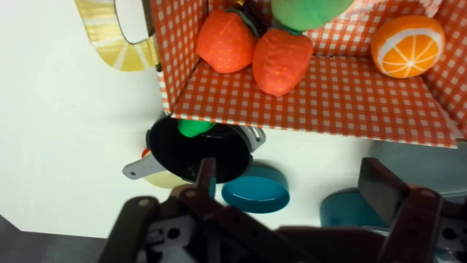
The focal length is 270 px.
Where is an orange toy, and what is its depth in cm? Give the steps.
Position in the image: (408, 47)
Edges: (402, 16), (414, 76)
Size in the image = √((414 − 402)² + (76 − 16)²) = 61 px
Physical size ≈ 5.4 cm
Distance from the camera = focal length × physical size / size in the image = 270 × 5.4 / 61 = 23.9 cm
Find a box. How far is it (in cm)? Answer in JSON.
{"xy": [328, 99], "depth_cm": 25.3}
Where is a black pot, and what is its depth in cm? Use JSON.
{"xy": [197, 153], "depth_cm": 33.9}
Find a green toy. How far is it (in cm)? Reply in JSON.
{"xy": [307, 10], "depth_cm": 19.9}
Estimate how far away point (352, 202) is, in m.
0.43
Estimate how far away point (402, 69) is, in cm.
24.1
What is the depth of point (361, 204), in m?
0.42
